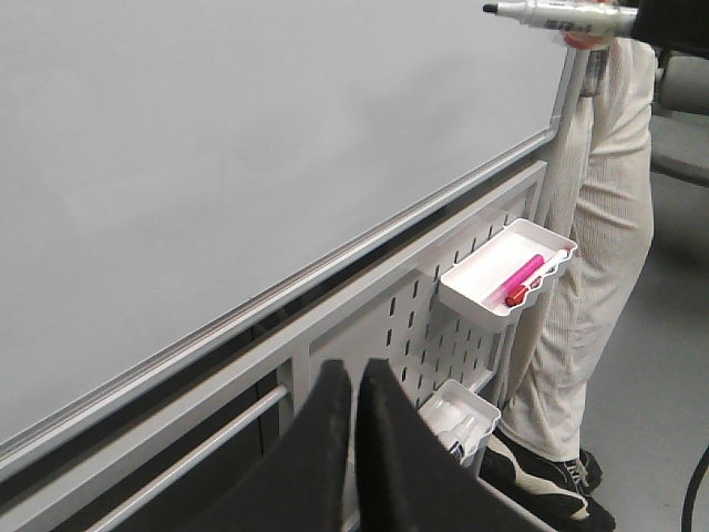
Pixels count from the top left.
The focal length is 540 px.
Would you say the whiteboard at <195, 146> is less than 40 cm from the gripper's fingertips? Yes.
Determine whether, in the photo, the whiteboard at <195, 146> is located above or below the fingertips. Above.
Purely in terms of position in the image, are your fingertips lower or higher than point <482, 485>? Higher.
